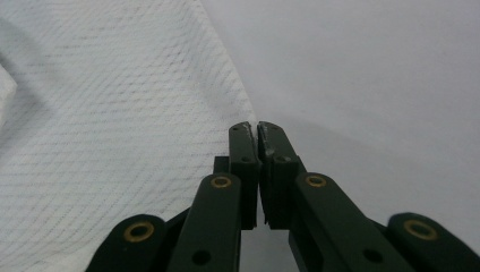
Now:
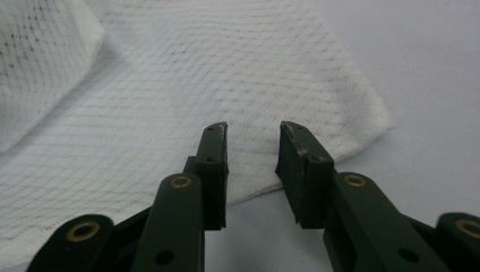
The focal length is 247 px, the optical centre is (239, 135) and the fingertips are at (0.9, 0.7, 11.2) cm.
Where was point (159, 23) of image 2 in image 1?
[87, 62]
